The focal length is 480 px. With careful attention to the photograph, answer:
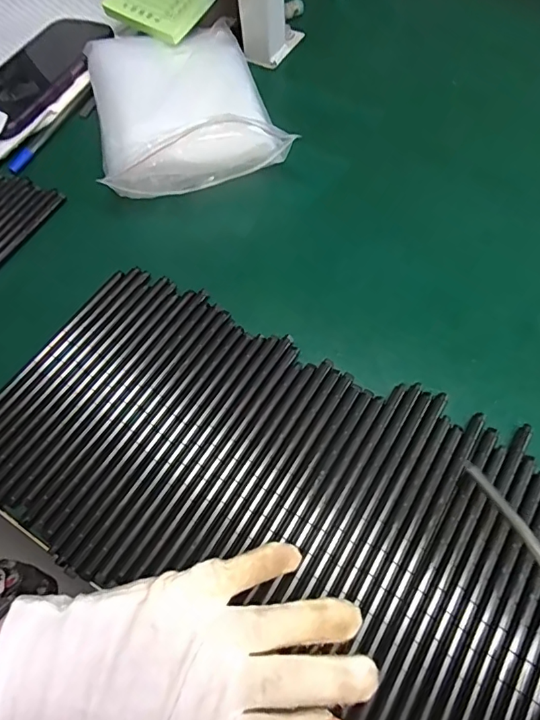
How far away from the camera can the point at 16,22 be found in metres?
0.58

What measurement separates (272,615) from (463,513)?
11.5 cm

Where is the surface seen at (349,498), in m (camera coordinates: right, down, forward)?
(0.044, 0.077, 0.268)

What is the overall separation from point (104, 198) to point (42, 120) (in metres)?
0.12

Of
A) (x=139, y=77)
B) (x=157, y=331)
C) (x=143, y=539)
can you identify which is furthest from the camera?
(x=139, y=77)

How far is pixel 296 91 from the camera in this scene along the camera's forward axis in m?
0.46

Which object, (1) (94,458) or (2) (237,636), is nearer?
(2) (237,636)

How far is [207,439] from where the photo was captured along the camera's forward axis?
0.29m

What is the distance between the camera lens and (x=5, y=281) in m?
0.37

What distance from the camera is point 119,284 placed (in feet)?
1.15

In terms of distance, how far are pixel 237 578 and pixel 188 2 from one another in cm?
50.1

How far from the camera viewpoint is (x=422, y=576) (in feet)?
0.81

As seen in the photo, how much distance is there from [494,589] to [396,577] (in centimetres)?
4.8

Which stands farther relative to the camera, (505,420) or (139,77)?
(139,77)

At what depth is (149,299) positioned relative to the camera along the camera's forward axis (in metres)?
0.34

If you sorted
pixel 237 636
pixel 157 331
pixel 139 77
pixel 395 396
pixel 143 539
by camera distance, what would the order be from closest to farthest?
pixel 237 636 → pixel 143 539 → pixel 395 396 → pixel 157 331 → pixel 139 77

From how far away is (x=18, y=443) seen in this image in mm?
297

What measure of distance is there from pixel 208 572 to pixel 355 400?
0.13m

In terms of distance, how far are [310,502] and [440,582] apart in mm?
77

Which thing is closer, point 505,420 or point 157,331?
point 505,420

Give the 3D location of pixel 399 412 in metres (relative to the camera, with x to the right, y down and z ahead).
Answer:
(0.078, 0.032, 0.291)

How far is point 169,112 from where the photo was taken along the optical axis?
1.271 feet

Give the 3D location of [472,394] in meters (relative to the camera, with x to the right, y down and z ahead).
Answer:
(0.124, 0.021, 0.295)
